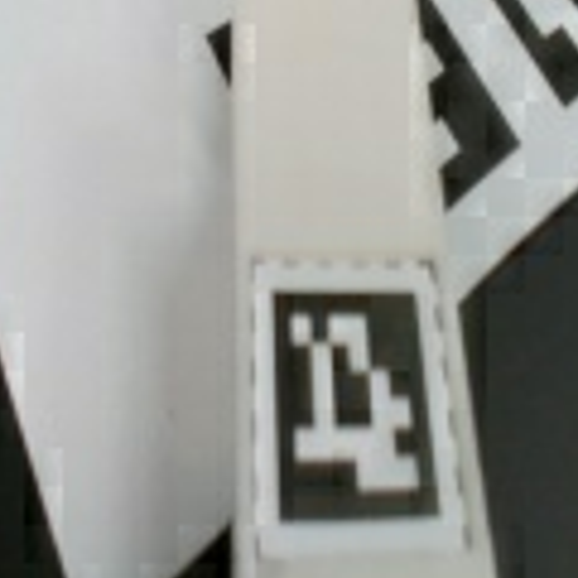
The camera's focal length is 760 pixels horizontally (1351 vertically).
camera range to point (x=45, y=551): 11.9 cm
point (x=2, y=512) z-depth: 12.1 cm
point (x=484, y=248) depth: 14.8 cm
